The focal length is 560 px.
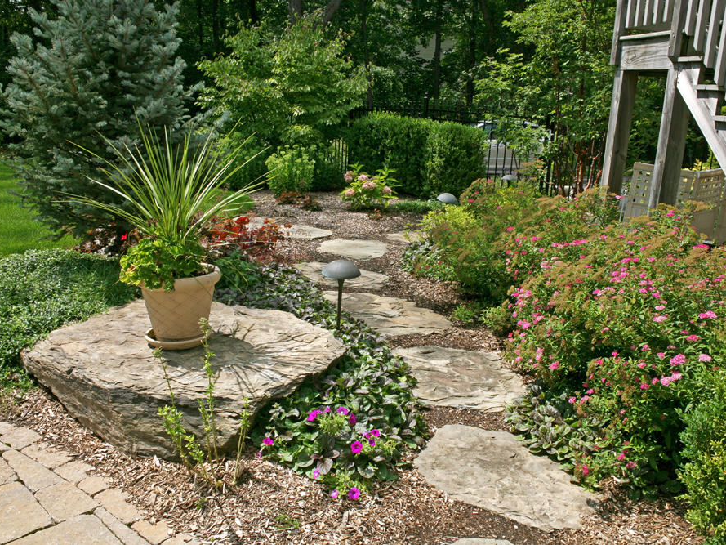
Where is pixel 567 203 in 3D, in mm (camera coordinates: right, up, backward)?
(1759, 598, -4832)

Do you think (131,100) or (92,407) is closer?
(92,407)

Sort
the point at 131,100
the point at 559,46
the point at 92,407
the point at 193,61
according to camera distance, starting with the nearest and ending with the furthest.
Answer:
the point at 92,407 → the point at 131,100 → the point at 559,46 → the point at 193,61

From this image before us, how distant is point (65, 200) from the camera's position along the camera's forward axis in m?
4.57

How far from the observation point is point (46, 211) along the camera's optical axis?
186 inches

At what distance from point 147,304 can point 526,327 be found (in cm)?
231

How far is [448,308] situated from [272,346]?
7.28 ft

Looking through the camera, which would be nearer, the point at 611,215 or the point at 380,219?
the point at 611,215

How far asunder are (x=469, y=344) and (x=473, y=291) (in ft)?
3.40

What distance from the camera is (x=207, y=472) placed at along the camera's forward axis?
8.64 ft

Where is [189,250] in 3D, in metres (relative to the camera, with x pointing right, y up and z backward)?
(-1.01, 0.13, -3.22)

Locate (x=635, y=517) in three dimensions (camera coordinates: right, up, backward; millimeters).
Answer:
(1237, -1112, -2547)

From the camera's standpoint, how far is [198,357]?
3.26 meters

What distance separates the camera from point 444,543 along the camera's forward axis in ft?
7.79

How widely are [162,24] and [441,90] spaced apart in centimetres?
2217

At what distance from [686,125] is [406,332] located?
325 centimetres

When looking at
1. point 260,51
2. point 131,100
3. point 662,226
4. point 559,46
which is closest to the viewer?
point 662,226

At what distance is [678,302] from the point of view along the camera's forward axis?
2805mm

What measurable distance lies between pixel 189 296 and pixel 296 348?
71 centimetres

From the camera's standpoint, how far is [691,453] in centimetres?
234

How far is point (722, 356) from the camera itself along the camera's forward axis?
8.05 ft

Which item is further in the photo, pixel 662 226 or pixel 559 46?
pixel 559 46

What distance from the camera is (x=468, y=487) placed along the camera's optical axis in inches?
108
